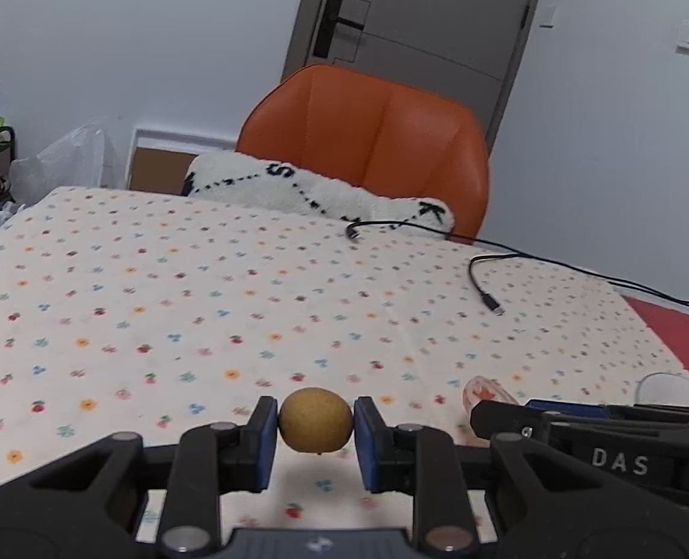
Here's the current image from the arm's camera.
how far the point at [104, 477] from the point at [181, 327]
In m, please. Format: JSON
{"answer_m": 0.196}
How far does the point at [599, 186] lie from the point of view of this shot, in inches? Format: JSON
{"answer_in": 45.7}
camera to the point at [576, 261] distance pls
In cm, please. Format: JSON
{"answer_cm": 123.5}
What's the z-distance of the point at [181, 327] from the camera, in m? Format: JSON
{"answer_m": 0.258}
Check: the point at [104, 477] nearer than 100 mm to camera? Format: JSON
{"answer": true}
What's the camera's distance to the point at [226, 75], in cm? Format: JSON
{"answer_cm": 144.1}
